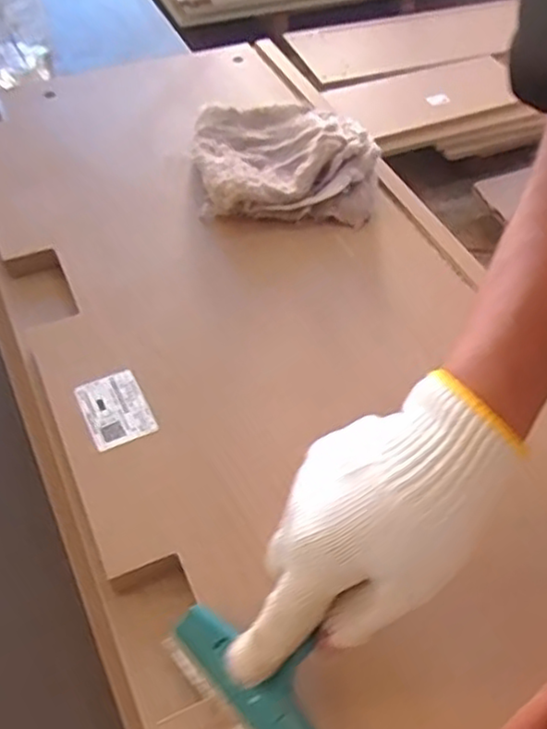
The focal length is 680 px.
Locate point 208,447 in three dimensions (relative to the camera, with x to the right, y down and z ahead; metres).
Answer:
(-0.042, 0.056, 0.460)

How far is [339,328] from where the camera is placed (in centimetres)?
52.5

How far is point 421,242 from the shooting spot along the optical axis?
1.934 ft

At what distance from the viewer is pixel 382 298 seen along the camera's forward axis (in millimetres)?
543

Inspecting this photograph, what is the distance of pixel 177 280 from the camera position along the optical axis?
56.4 cm

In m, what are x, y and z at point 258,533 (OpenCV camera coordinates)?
(-0.009, 0.105, 0.418)

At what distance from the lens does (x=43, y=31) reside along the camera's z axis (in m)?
0.942

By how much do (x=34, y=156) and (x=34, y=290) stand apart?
0.484ft

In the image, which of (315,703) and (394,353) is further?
(394,353)

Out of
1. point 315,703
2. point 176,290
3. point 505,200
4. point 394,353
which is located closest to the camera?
point 315,703

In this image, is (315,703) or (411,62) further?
(411,62)

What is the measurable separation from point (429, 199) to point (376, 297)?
51.71 inches

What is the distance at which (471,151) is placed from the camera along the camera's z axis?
69.18 inches

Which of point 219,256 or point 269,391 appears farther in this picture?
point 219,256

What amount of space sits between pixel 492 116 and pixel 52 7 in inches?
43.29

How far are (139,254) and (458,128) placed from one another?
55.02 inches

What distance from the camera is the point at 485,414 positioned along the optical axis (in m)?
0.295

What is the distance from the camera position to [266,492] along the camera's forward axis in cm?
43.9

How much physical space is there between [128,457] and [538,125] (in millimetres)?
1695

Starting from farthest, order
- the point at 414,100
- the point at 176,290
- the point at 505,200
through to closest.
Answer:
the point at 414,100 → the point at 505,200 → the point at 176,290

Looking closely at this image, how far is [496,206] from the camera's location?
1618 mm

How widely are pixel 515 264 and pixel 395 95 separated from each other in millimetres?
1589

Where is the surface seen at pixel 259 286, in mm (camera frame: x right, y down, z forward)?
(-9, -61, 560)
